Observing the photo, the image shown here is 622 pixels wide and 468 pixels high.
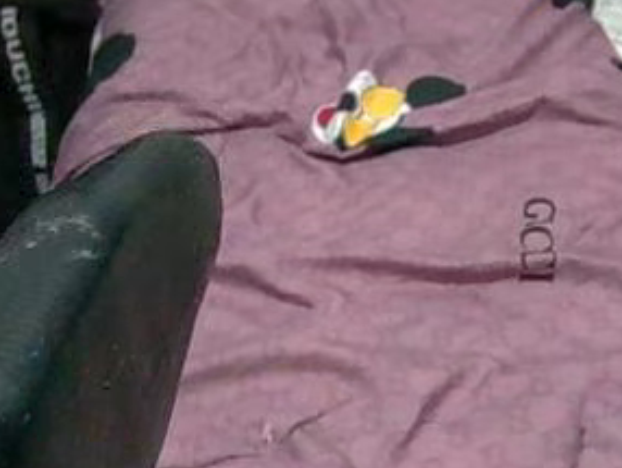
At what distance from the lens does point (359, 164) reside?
65.5 cm

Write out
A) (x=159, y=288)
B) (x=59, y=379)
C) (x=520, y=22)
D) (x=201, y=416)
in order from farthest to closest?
1. (x=520, y=22)
2. (x=201, y=416)
3. (x=159, y=288)
4. (x=59, y=379)

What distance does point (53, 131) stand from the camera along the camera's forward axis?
3.500ft

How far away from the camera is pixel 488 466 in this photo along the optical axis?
18.07 inches

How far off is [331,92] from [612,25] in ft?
1.028

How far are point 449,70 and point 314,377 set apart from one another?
332 millimetres

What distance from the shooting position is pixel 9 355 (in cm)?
6.5

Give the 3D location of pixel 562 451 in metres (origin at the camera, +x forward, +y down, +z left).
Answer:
(0.459, 0.111, -0.129)

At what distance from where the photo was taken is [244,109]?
2.334 feet

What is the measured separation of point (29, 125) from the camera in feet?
3.471

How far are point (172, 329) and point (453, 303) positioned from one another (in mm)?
460

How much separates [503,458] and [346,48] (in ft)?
1.366

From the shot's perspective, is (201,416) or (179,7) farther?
(179,7)

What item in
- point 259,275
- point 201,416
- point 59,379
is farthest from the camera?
point 259,275

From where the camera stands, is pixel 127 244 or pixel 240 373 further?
pixel 240 373

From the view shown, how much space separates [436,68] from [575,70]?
11.7 cm

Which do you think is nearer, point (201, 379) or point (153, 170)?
point (153, 170)

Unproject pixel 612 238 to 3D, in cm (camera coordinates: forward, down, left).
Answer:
(56.7, 0.4, -19.7)

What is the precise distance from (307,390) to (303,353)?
0.022 m

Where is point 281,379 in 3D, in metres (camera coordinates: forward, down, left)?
(0.507, 0.078, 0.015)

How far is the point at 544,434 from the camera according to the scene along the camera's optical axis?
46.6 cm

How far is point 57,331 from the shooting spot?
0.221ft

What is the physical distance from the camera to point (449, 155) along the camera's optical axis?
65.4 cm
